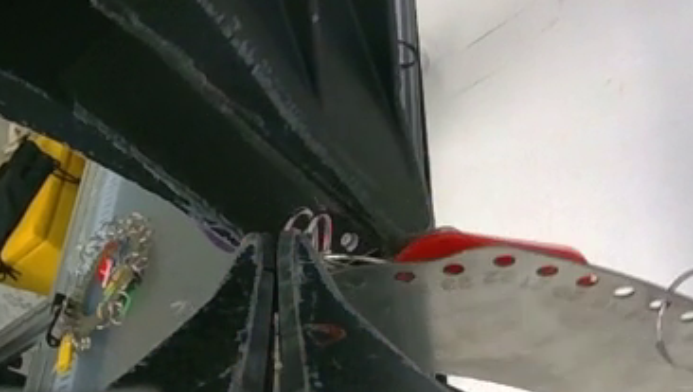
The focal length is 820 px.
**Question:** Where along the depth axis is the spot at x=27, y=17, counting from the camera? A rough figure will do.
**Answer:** 16 cm.

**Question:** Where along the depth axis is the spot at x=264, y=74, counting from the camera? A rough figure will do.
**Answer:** 15 cm.

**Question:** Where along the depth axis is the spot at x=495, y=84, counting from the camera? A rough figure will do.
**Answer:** 58 cm.

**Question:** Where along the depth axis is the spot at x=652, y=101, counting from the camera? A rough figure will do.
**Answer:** 48 cm.

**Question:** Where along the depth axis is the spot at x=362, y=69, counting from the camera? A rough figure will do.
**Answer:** 18 cm.

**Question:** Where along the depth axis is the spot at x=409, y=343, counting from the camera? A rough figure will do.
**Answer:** 18 cm.

